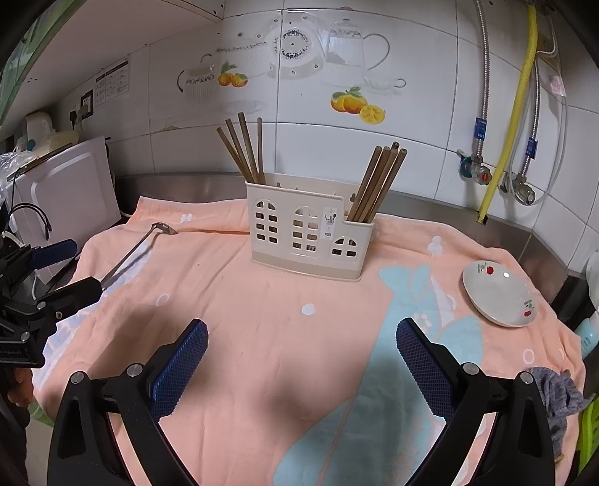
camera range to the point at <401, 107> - 34 centimetres
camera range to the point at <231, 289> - 34 centimetres
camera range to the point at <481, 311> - 29 centimetres
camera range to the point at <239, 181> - 45 centimetres
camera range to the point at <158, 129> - 44 centimetres
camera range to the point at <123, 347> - 23 centimetres
